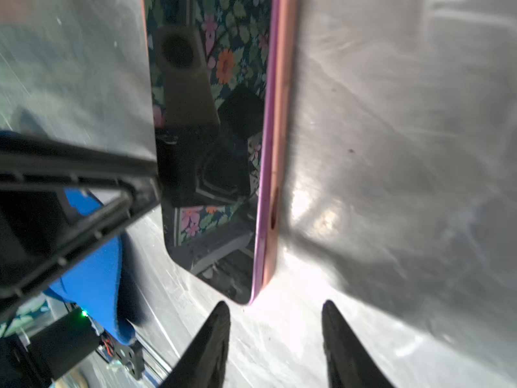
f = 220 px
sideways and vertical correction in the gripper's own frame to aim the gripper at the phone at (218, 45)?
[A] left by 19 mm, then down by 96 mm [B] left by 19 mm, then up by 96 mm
B
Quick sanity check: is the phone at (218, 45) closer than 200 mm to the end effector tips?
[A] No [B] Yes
B
